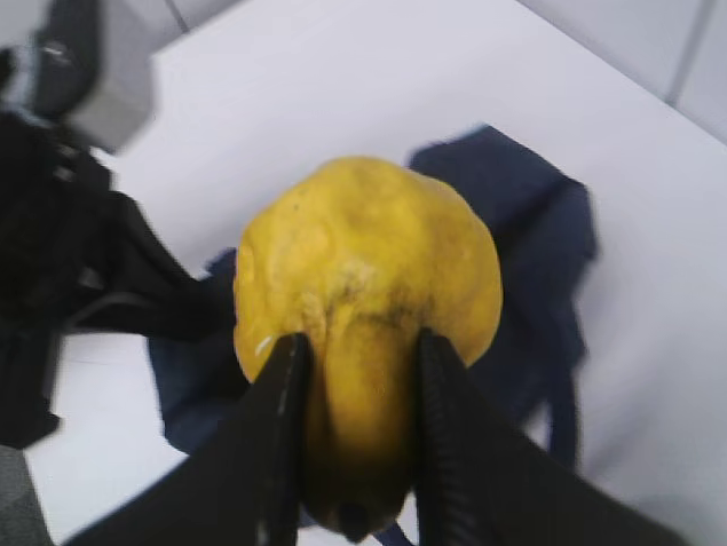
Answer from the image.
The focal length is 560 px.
(1) The pear @ (364, 284) to point (232, 61), how far (cm)?
Solution: 61.9
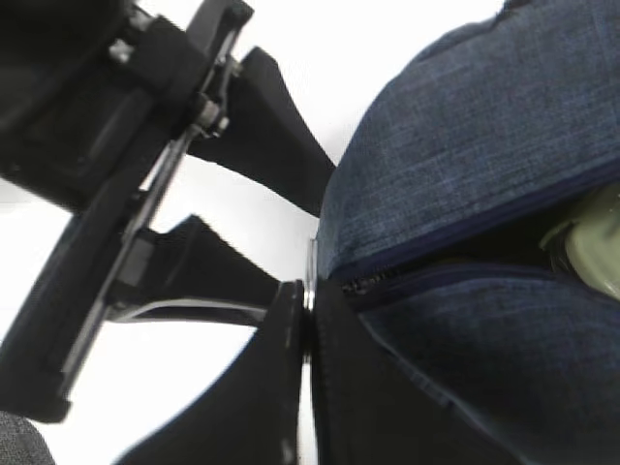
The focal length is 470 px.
(2) Point (406, 392) to point (191, 346), how far (cm)?
Solution: 25.1
